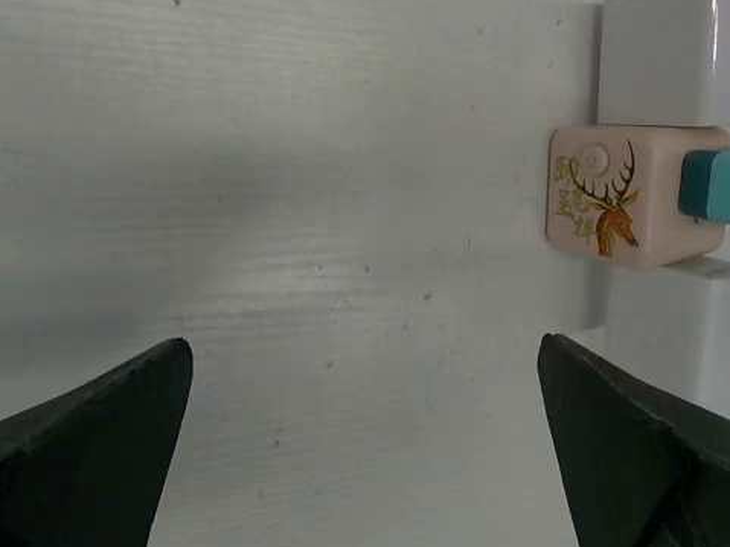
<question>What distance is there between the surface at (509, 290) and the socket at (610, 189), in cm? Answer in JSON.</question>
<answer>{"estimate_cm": 6.5}</answer>
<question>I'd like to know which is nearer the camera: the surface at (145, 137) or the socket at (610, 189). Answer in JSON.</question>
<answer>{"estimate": "surface at (145, 137)"}</answer>
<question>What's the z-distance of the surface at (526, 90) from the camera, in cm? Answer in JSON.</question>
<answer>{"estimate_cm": 25.1}</answer>
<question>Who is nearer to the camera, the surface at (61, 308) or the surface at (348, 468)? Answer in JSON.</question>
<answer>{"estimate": "surface at (61, 308)"}</answer>
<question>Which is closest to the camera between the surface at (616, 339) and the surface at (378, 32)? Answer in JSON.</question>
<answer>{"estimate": "surface at (378, 32)"}</answer>
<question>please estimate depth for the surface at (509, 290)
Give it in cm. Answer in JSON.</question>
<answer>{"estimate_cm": 27.4}</answer>
